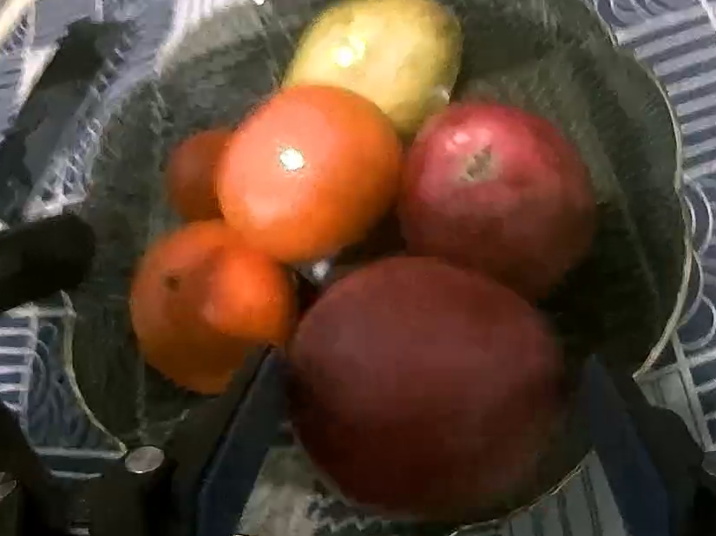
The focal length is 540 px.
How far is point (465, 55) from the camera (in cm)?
23.9
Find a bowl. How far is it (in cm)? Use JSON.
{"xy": [535, 49], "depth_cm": 22.7}
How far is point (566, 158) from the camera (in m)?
0.162
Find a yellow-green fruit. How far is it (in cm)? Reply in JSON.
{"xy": [390, 45], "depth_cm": 19.5}
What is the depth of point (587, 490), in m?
0.155
